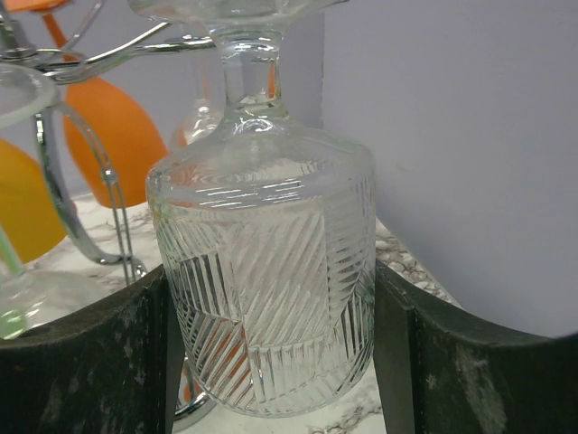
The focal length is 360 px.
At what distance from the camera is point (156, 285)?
0.109 m

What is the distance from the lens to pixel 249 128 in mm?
97

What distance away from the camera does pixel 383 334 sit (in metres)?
0.115

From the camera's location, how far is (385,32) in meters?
0.494

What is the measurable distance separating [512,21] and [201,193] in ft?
1.233

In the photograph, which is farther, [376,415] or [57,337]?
[376,415]

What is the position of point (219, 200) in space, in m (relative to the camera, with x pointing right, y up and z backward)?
(-0.017, 0.005, -0.084)

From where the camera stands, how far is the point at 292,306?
9.5 cm

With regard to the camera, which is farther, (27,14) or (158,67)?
(158,67)

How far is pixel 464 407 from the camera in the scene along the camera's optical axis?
0.062 metres

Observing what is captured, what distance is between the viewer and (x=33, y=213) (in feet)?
0.909

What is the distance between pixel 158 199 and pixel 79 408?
0.161 feet

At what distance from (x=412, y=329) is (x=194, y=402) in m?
0.325

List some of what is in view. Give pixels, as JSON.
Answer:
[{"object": "clear ribbed wine glass", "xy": [266, 289]}]

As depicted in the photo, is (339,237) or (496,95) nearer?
(339,237)

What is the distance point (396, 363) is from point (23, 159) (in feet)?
0.983

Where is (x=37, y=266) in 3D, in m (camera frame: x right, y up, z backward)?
(-0.367, -0.067, -0.505)

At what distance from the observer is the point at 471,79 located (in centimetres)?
38.4
